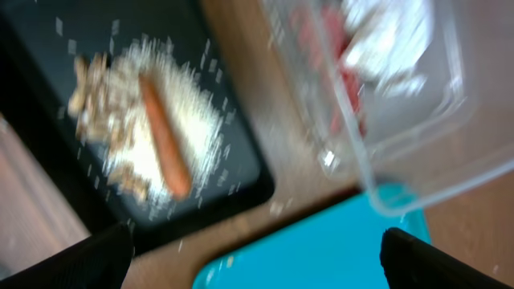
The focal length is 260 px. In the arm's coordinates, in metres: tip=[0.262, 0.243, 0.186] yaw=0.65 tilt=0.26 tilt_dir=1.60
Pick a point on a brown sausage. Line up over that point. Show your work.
Brown sausage: at (173, 168)
Spot straight below the gripper: (229, 134)
Offset right in the picture ≈ -0.056 m
Offset up in the picture ≈ -0.028 m
Picture right, in the arm's axes = (cos(yaw), sin(yaw)) = (cos(0.65), sin(0.65)) = (0.796, 0.605)
Picture up, in the arm's axes = (-sin(yaw), cos(yaw)) = (-0.605, 0.796)
Move = offset right × picture right + offset up × picture up = -0.056 × (0.796, 0.605) + (-0.028) × (-0.605, 0.796) = (-0.028, -0.056) m
New position = tip + move = (0.262, 0.243) + (-0.028, -0.056) = (0.234, 0.187) m
Distance to move = √((-0.028)² + (-0.056)²) = 0.063 m
Lined up to begin with (within 0.02 m)? 0.063 ≥ 0.02, so no
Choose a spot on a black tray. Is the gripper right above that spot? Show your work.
Black tray: at (38, 75)
Spot straight below the gripper: (229, 134)
Offset right in the picture ≈ -0.176 m
Offset up in the picture ≈ 0.060 m
Picture right, in the arm's axes = (cos(yaw), sin(yaw)) = (cos(0.65), sin(0.65)) = (0.796, 0.605)
Picture up, in the arm's axes = (-sin(yaw), cos(yaw)) = (-0.605, 0.796)
Move = offset right × picture right + offset up × picture up = -0.176 × (0.796, 0.605) + 0.060 × (-0.605, 0.796) = (-0.176, -0.059) m
New position = tip + move = (0.262, 0.243) + (-0.176, -0.059) = (0.086, 0.184) m
Distance to move = √((-0.176)² + (-0.059)²) = 0.186 m
Lined up (within 0.02 m)? 0.186 ≥ 0.02, so no
